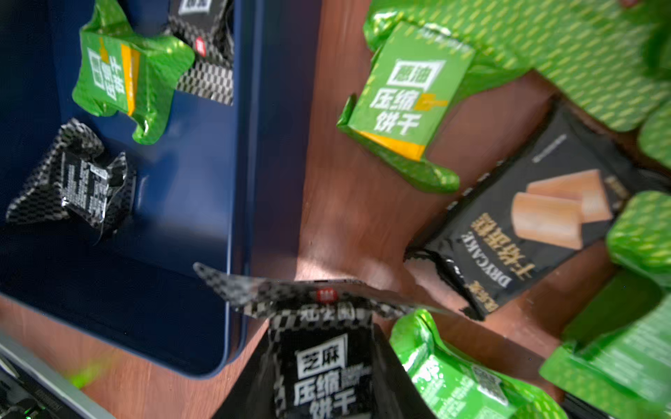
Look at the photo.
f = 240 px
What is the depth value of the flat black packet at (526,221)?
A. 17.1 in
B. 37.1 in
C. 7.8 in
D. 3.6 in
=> D
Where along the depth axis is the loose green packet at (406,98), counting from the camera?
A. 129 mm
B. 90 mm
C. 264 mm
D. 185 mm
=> B
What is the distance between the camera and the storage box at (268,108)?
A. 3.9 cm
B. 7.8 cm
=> B
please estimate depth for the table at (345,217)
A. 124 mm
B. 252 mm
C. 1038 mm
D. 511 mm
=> A
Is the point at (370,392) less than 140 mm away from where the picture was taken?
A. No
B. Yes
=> B
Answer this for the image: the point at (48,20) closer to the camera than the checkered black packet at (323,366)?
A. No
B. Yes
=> A
